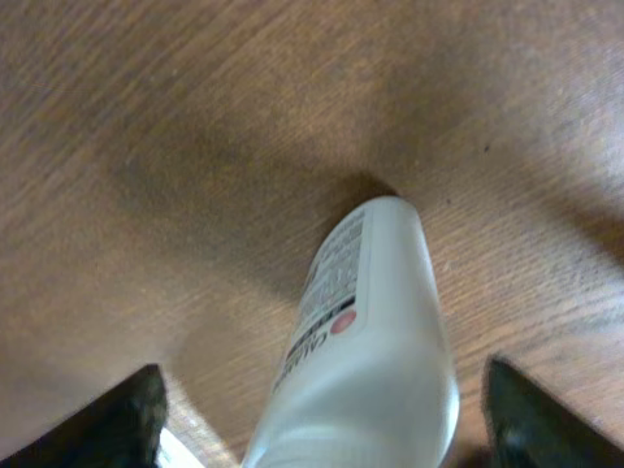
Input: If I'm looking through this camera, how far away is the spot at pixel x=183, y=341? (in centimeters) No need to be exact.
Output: 20 centimeters.
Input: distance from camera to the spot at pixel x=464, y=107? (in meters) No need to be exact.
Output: 0.14 meters.
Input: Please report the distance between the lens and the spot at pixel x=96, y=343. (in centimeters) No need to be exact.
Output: 20 centimeters.
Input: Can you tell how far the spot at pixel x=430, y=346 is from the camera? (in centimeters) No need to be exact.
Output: 8 centimeters.
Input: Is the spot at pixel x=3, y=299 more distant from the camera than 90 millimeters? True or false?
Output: True.
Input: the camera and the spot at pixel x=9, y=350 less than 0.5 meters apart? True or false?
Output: True.
